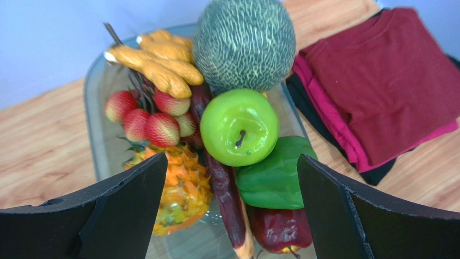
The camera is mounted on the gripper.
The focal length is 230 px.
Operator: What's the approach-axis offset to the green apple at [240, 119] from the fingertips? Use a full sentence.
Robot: The axial distance from the jaws to the green apple at [240, 119] is 0.064 meters.
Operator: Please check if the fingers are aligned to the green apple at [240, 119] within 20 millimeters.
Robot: no
